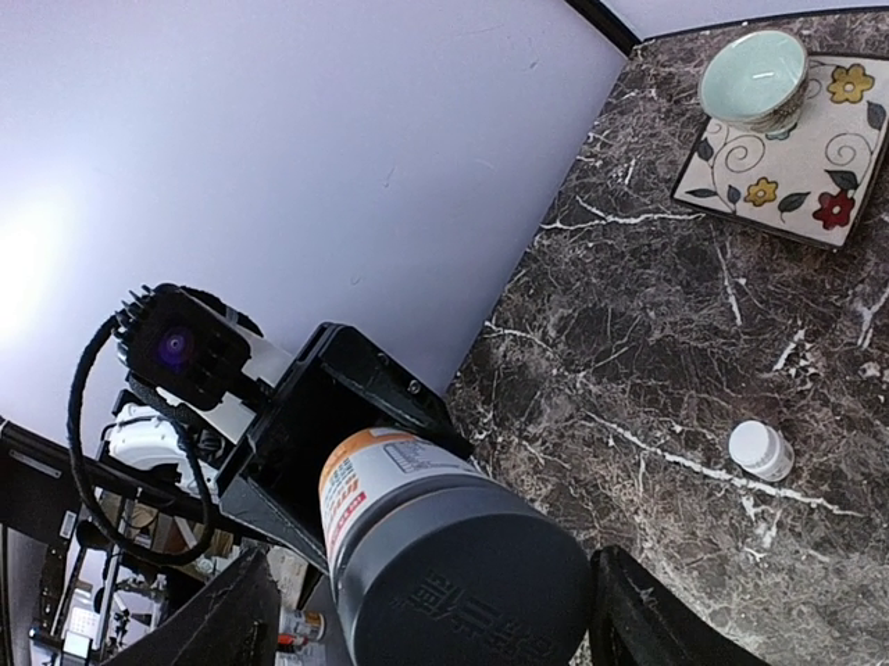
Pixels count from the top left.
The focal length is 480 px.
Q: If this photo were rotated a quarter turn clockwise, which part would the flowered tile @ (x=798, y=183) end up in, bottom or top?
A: bottom
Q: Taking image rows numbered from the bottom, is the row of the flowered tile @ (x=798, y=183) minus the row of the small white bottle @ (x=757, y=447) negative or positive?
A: positive
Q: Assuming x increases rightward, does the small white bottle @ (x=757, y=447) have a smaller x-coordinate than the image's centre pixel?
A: no
